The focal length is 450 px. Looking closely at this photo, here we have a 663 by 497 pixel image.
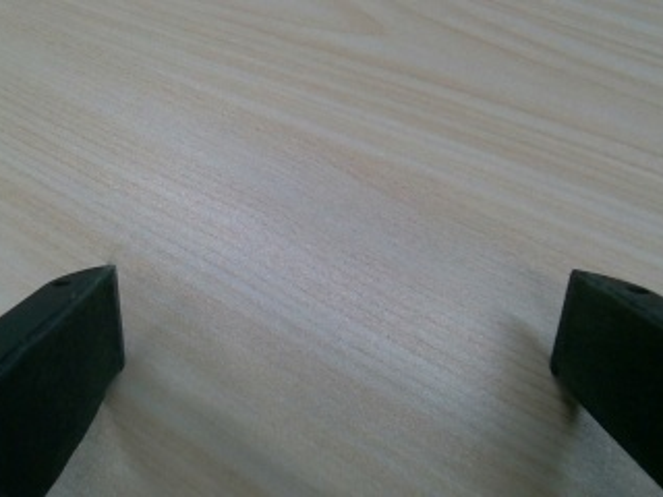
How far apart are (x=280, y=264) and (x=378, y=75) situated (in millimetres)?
70

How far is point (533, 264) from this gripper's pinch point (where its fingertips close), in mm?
51

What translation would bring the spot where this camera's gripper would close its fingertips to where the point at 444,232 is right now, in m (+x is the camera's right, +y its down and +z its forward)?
(0.030, -0.010, 0.005)

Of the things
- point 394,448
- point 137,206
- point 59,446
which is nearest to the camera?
point 59,446

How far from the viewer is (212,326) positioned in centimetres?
10.3

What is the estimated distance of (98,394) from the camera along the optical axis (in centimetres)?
7.1

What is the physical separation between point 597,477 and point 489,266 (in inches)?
1.91

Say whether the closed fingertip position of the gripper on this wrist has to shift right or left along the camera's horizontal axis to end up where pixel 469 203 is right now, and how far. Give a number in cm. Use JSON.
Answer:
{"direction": "right", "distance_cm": 3.7}

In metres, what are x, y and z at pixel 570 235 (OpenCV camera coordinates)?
(0.061, -0.003, 0.120)

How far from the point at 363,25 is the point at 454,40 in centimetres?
3.0

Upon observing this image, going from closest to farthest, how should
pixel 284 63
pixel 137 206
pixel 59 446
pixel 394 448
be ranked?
pixel 59 446
pixel 394 448
pixel 137 206
pixel 284 63

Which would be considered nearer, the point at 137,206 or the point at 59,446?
the point at 59,446

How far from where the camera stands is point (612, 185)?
0.128 meters

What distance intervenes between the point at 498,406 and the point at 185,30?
0.470 feet

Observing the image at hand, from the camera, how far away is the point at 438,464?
94 millimetres

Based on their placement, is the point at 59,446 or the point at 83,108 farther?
the point at 83,108

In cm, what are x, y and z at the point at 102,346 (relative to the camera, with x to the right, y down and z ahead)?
(-3.7, 1.6, 7.0)

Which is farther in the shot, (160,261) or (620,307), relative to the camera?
(160,261)

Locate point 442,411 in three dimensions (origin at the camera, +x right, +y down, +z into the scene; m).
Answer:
(0.024, 0.035, 0.099)

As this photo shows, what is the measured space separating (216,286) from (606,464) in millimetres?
92

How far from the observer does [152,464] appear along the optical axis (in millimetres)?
89

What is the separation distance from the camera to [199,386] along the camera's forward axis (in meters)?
0.097

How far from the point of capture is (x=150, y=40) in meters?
0.142

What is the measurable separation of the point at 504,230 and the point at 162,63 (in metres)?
0.113

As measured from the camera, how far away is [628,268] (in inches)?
4.62

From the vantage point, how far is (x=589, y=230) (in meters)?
0.121

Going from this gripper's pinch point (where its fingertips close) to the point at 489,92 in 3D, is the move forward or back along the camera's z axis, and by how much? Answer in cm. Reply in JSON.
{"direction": "forward", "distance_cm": 2.8}
